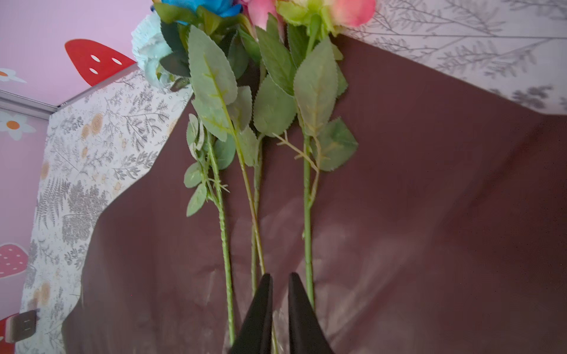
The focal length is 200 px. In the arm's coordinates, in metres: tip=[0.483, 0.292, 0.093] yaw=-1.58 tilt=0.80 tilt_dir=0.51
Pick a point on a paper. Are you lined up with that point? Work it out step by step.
Paper: at (430, 214)
Spot straight below the gripper: (318, 258)
Offset right in the picture ≈ 0.075 m
Offset up in the picture ≈ 0.031 m
Picture right, in the arm's axes = (cos(yaw), sin(yaw)) = (cos(-1.58), sin(-1.58)) = (-0.009, -1.000)
Picture up, in the arm's axes = (-sin(yaw), cos(yaw)) = (1.000, -0.009)
Move = offset right × picture right + offset up × picture up = 0.075 × (-0.009, -1.000) + 0.031 × (1.000, -0.009) = (0.030, -0.075) m
New position = tip + move = (0.483, 0.292) + (0.030, -0.075) = (0.513, 0.217) m
Distance to move = √(0.030² + (-0.075)²) = 0.081 m
Lined up (within 0.02 m)? 0.081 ≥ 0.02, so no
